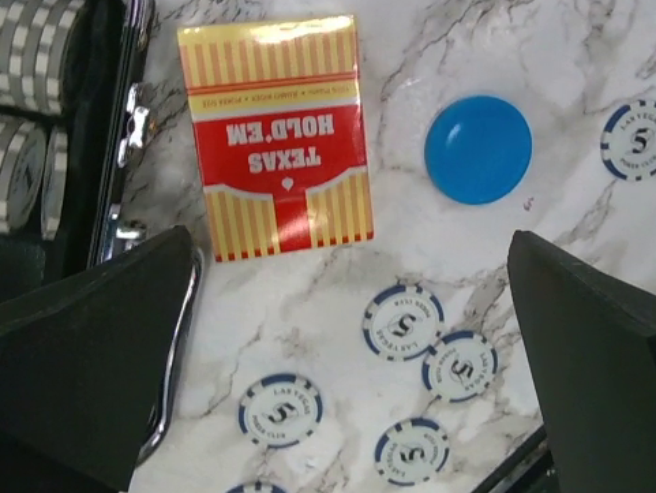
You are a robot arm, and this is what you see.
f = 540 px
[request] The distance from the gripper fingertips to the red-yellow card box at pixel x=281, y=135 is what in millimeters? Digits only.
[reply] 72
